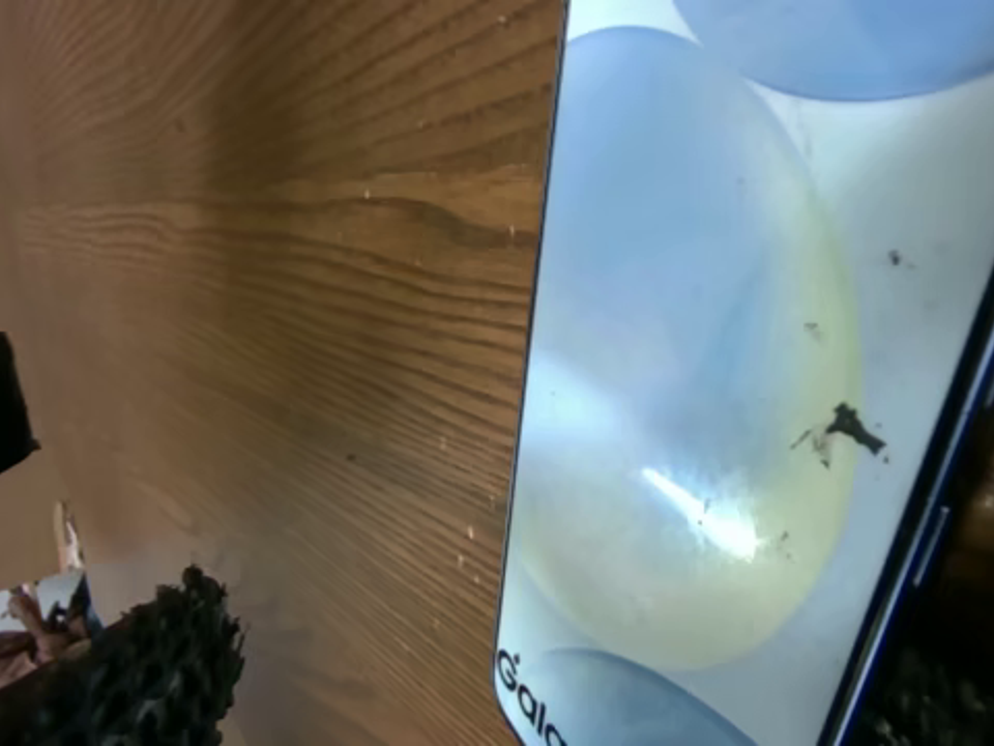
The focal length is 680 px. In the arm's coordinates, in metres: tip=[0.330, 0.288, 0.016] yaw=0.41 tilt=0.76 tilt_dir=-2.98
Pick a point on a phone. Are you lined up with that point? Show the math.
Phone: pixel (806, 226)
Going straight down, the gripper lands at: (650, 550)
Error right in the picture ≈ 0.021 m
Error up in the picture ≈ 0.054 m
Picture right, in the arm's axes = (cos(yaw), sin(yaw)) = (cos(0.41), sin(0.41)) = (0.917, 0.399)
Picture up, in the arm's axes = (-sin(yaw), cos(yaw)) = (-0.399, 0.917)
Move = error right × picture right + error up × picture up = 0.021 × (0.917, 0.399) + 0.054 × (-0.399, 0.917) = (-0.002, 0.058) m
Target = tip + move = (0.330, 0.288) + (-0.002, 0.058) = (0.328, 0.346) m
Distance to move = √((-0.002)² + 0.058²) = 0.058 m
Lined up (within 0.02 m)? 0.058 ≥ 0.02, so no
